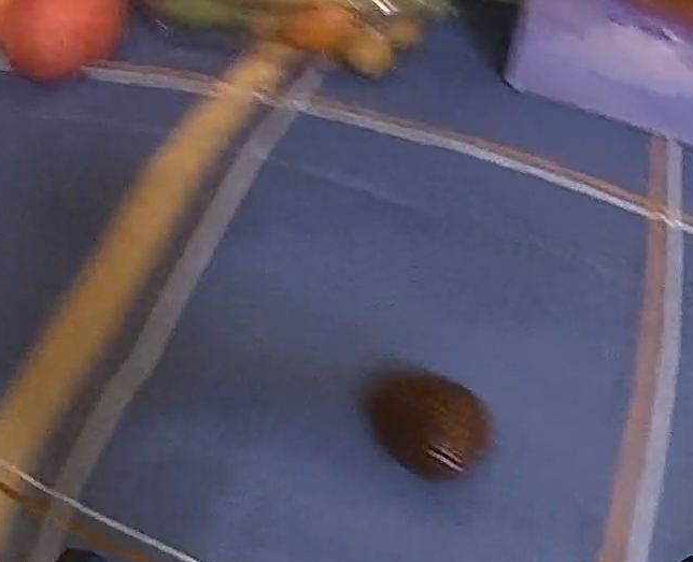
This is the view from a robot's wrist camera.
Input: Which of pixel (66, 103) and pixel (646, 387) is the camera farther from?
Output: Pixel (66, 103) is farther.
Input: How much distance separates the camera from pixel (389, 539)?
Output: 20.9 centimeters or so.
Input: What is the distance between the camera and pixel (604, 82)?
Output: That's 33.2 centimeters.
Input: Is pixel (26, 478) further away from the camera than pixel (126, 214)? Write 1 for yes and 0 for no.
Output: 0
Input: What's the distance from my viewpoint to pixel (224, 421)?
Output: 23.3 centimeters, roughly.
